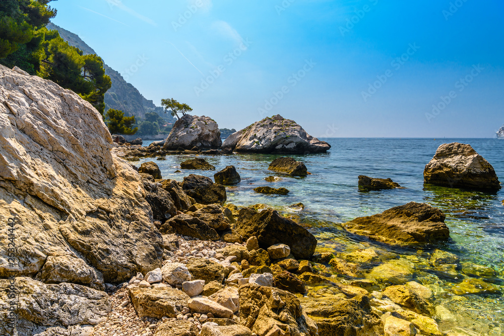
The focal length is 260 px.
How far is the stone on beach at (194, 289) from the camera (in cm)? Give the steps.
Edge pixels: (182, 284), (204, 284)
Actual span ≈ 36.4 cm
Apparent span = 204 - 182 = 22 px
Distance from the camera = focal length · actual span / apparent span = 260 · 36.4 / 22 = 430.2 cm
